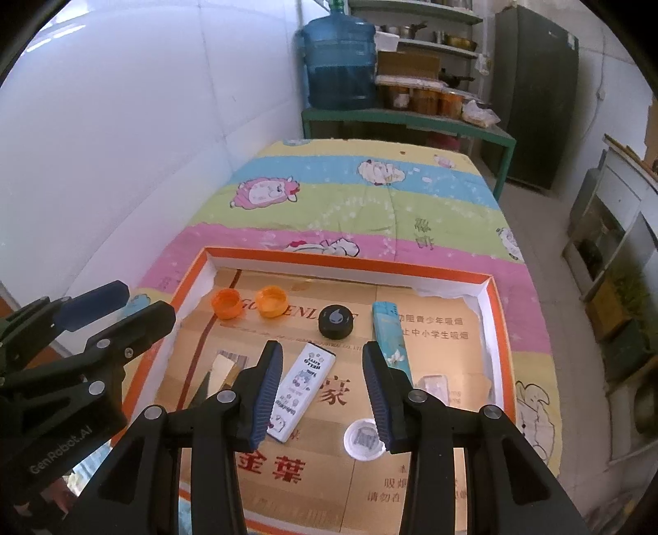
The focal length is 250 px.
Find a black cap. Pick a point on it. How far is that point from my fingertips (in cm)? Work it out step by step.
Where the fingertips would meet: at (327, 351), depth ≈ 12.9 cm
Black cap: at (337, 322), depth ≈ 20.7 cm
Ahead = object depth - fingertip depth = 20.7 - 12.9 = 7.8 cm
Right of the fingertips ≈ 0.9 cm
Down from the fingertips ≈ -0.3 cm
Total distance = sqrt(ahead^2 + right^2 + down^2) = sqrt(7.8^2 + 0.9^2 + (-0.3)^2) = 7.9 cm
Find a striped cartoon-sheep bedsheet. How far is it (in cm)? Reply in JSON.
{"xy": [370, 194], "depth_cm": 36.3}
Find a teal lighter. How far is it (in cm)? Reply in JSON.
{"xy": [389, 333], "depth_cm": 19.6}
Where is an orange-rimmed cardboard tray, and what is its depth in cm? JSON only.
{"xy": [350, 264], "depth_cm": 23.3}
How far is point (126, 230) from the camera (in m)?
0.248
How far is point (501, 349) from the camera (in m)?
0.167
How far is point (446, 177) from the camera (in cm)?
40.4
